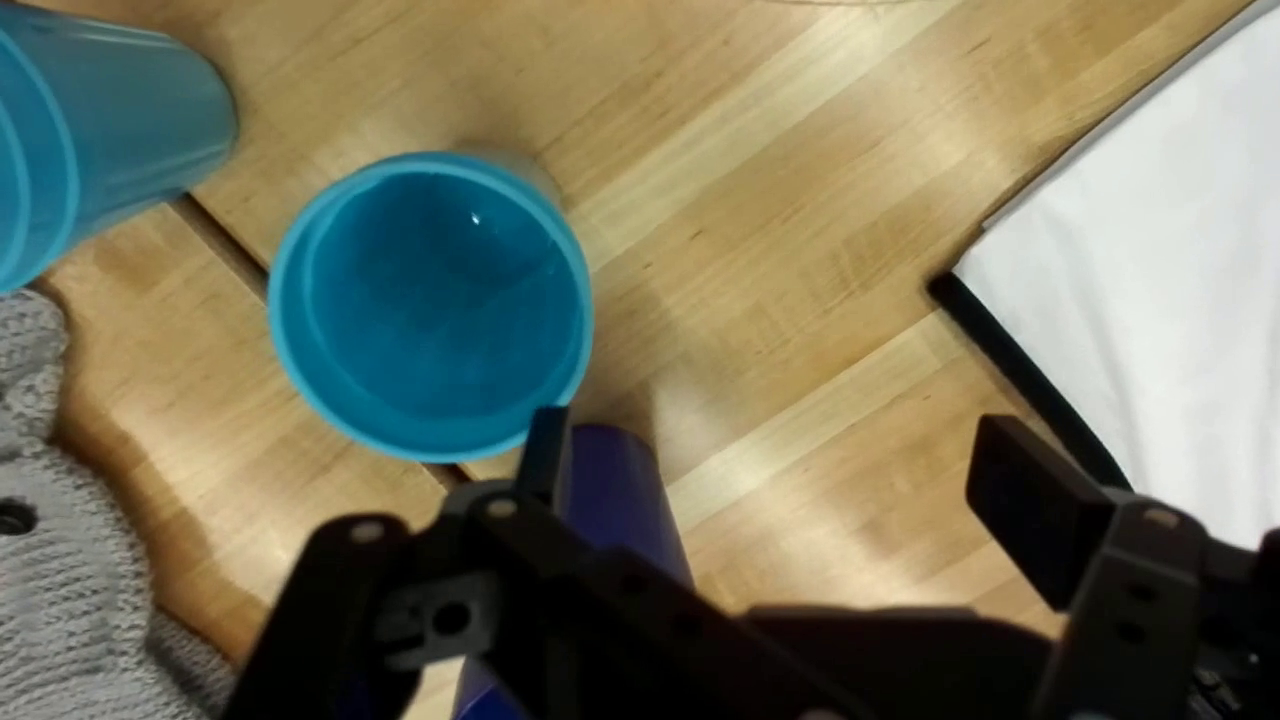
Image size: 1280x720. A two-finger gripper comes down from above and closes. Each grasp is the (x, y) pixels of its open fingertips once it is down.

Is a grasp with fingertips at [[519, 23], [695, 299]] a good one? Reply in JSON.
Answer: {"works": false, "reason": "misses"}

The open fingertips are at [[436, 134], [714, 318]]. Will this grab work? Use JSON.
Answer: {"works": false, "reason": "finger_hits_object"}

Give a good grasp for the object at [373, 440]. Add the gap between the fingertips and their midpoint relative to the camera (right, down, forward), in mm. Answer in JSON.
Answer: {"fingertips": [[378, 196], [605, 227]], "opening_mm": 90, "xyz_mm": [-59, -59, 292]}

